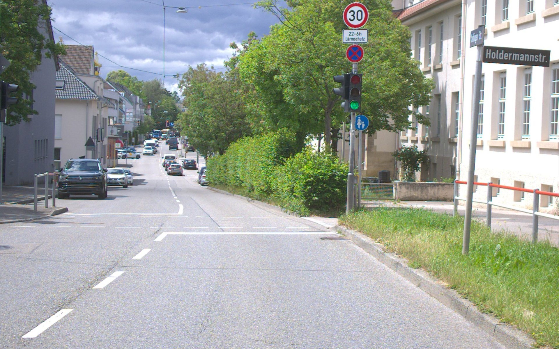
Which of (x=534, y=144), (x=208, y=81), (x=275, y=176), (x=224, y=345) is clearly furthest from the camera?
(x=208, y=81)

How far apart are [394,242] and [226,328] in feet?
23.2

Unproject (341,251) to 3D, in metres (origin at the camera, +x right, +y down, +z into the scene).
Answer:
(1.01, 1.29, 15.98)

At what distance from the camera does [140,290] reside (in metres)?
11.1

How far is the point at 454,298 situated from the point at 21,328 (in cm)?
424

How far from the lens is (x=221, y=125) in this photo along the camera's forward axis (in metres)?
66.7

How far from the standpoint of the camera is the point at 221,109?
2531 inches

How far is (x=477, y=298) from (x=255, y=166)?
105 feet

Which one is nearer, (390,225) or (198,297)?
(198,297)

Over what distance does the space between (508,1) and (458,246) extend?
2351cm

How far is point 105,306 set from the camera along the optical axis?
9.96 metres

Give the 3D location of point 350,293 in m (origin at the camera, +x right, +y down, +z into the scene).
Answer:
(0.83, 1.37, 11.24)

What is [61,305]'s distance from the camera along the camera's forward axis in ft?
32.9

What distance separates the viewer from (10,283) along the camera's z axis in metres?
11.5

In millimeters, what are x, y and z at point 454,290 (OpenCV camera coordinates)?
(1833, 1241, 10364)

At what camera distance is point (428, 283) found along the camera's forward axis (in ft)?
37.4

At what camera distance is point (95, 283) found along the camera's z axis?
11.7 m

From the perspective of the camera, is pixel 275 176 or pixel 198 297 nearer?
pixel 198 297

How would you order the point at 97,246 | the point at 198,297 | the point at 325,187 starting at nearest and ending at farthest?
the point at 198,297 < the point at 97,246 < the point at 325,187

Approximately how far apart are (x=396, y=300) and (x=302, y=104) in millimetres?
17060

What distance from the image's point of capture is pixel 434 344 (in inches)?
317

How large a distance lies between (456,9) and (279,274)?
4207 centimetres

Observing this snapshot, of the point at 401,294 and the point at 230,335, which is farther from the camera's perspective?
the point at 401,294
